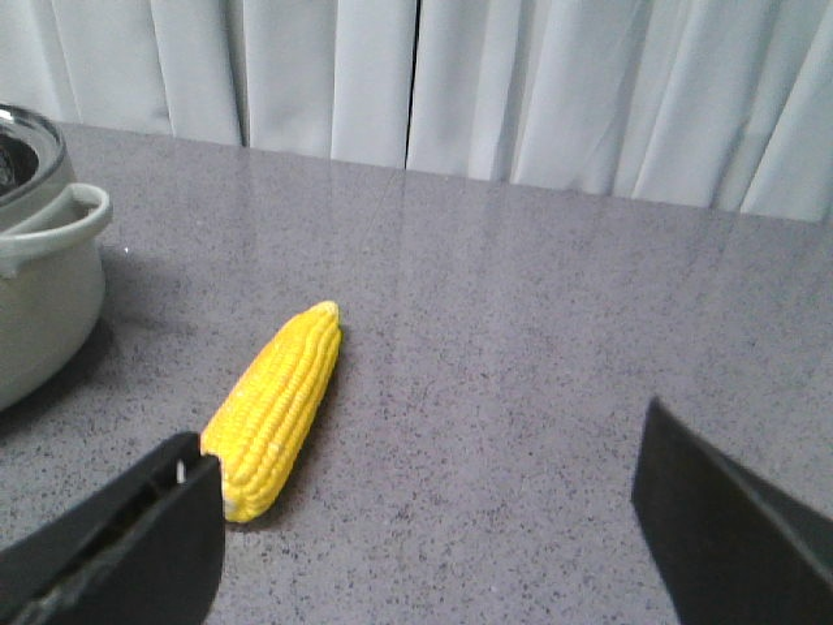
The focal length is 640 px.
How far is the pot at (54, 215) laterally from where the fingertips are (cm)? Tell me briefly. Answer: Taken left-right from the claw, the pot at (54, 215) is located 20.0 centimeters to the left.
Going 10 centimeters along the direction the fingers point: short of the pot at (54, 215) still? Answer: Yes
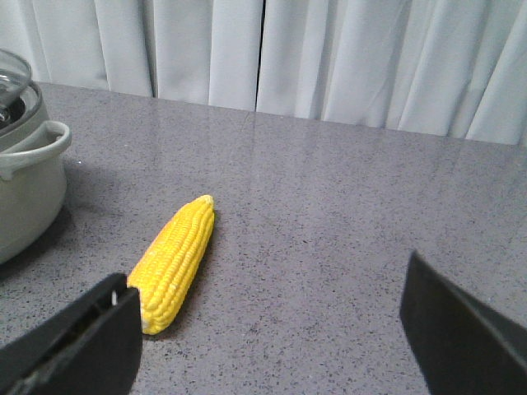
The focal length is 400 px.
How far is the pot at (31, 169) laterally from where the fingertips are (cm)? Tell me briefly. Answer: Taken left-right from the claw, the pot at (31, 169) is located 20.6 centimeters to the left.
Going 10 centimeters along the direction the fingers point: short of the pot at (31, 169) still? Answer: Yes
